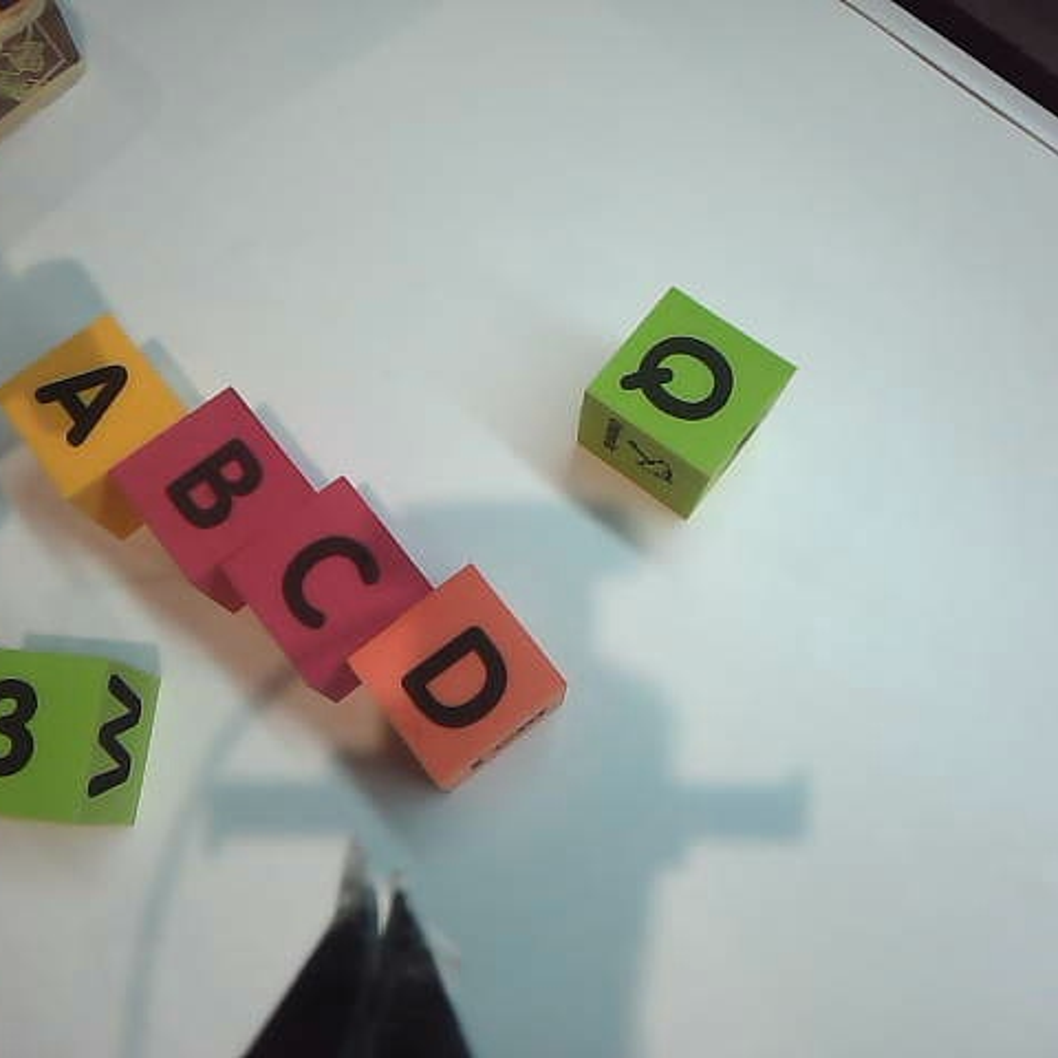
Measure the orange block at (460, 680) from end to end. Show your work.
Physical size ~ 5.2 cm
Endpoints: (406, 611), (508, 741)
Apparent size = sqrt((508 - 406)**2 + (741 - 611)**2) = 165 px
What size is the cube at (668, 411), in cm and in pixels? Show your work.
Physical size ~ 6.6 cm
Endpoints: (624, 475), (731, 324)
Apparent size = sqrt((731 - 624)**2 + (475 - 324)**2) = 185 px
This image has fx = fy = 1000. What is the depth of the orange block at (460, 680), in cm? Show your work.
Depth = focal length * physical size / apparent size = 1000 * 5.2 / 165 = 31.5 cm
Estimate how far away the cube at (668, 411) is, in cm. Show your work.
Depth = focal length * physical size / apparent size = 1000 * 6.6 / 185 = 35.7 cm
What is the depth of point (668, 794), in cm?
35.0
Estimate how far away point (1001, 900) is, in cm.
33.6
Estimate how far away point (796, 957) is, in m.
0.334
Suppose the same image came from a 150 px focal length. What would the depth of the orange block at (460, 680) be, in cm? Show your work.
Depth = focal length * physical size / apparent size = 150 * 5.2 / 165 = 4.7 cm
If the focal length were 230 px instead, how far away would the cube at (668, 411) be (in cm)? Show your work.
Depth = focal length * physical size / apparent size = 230 * 6.6 / 185 = 8.2 cm
